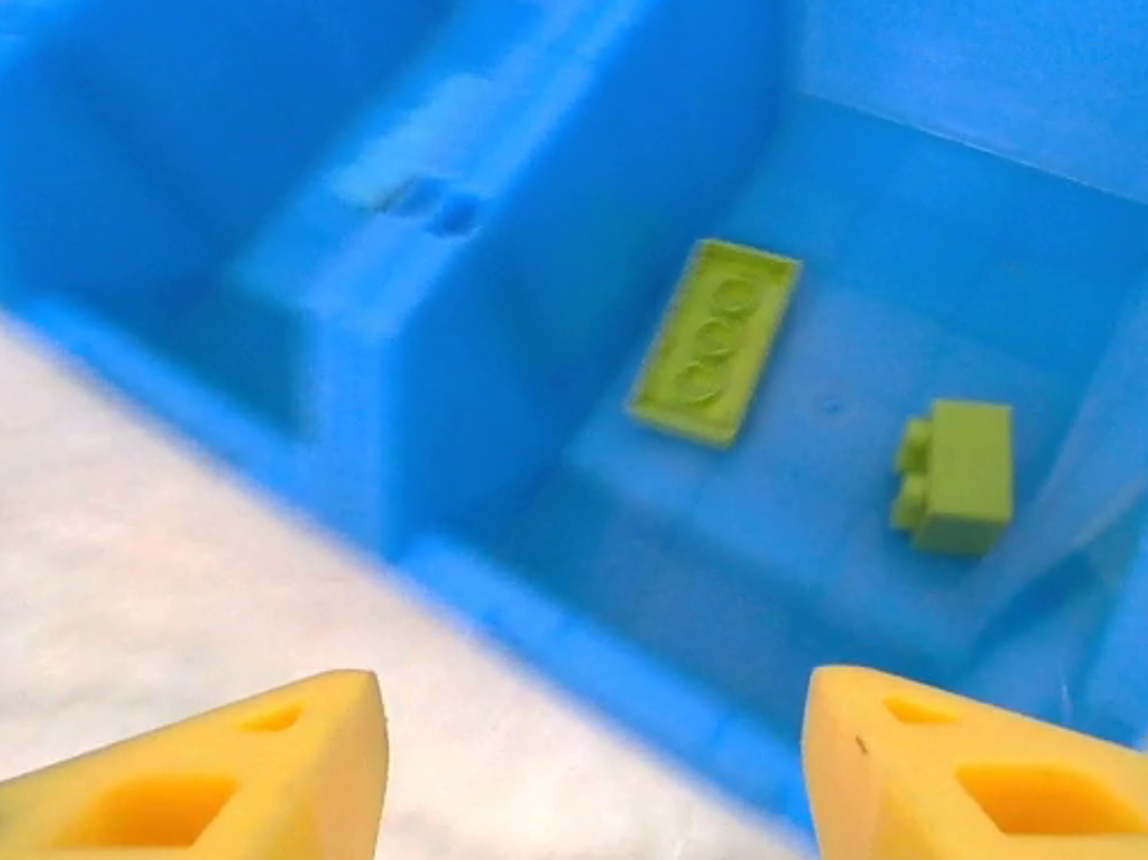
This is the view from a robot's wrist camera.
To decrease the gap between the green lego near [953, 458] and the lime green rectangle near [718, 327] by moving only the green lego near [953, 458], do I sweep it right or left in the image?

left

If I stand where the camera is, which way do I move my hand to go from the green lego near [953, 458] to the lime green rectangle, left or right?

left

